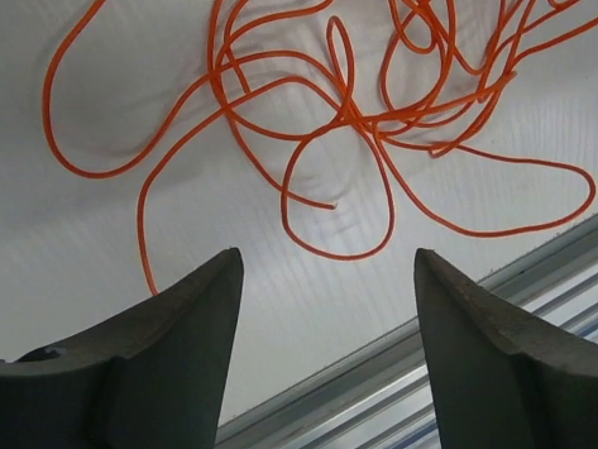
Work out how far the point at x=444, y=271 is from the point at x=245, y=305. Report lengths in centimetres. Leave out the unit. 11.9
Work out how far the point at x=441, y=19 is from the point at x=38, y=116. Report lengths in centimetres. Leave out the unit. 14.0
Work out how far the point at x=388, y=176 is from the point at x=81, y=320. Report lengths in centimetres. Leave out the unit. 13.4
What's the distance to the point at x=81, y=320 from the camera position? Report lengths in centimetres. Leave out the unit. 19.5
ok so the point at x=245, y=305 and the point at x=444, y=271, which one is further away from the camera in this shot point at x=245, y=305
